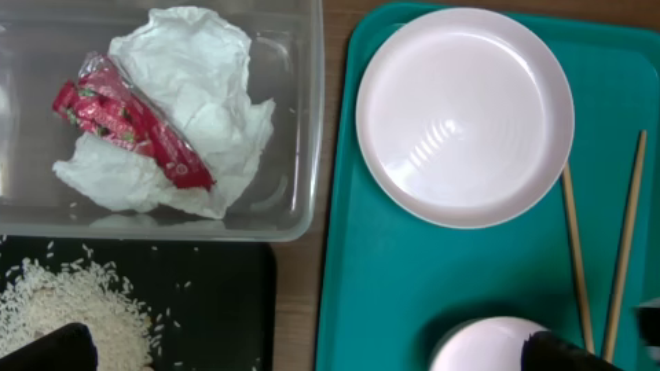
Taking the plate located at (466,114) as the reference point, is the red wrapper to the right or to the left in the picture?

left

With an aperture of 250 millimetres, is the gripper too narrow for the plate located at (466,114)?

no

